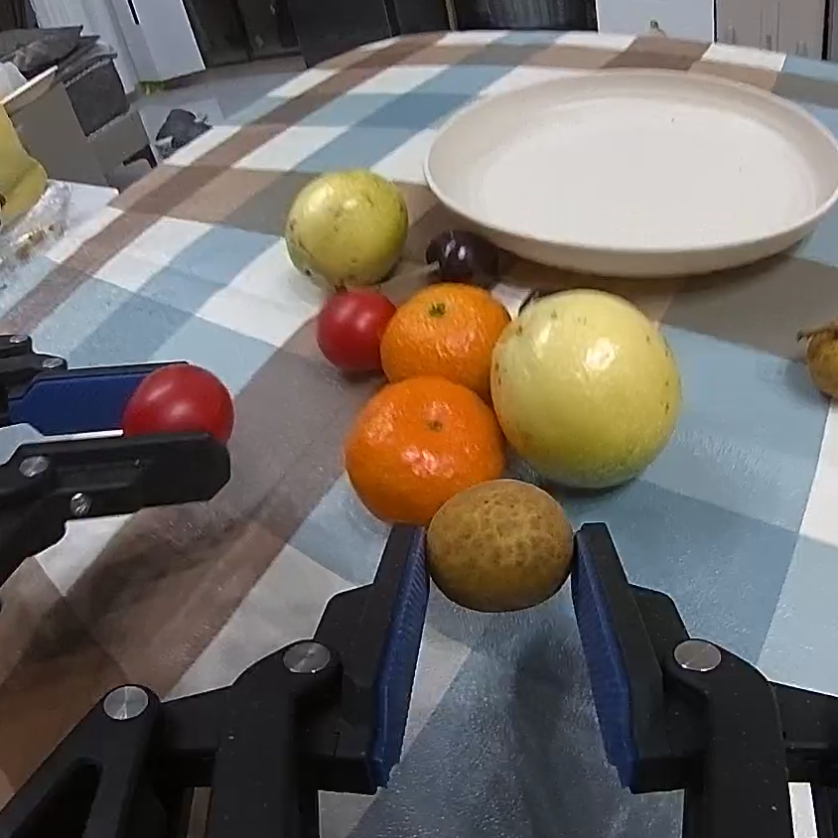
The range from the camera to the tomato at (179, 399) is 13.8 cm.
The round brownish-yellow fruit at (498, 542) sits 11.2 cm from the camera.
Edge to edge, the yellow fruit at (587, 394) spans 4.8 cm.
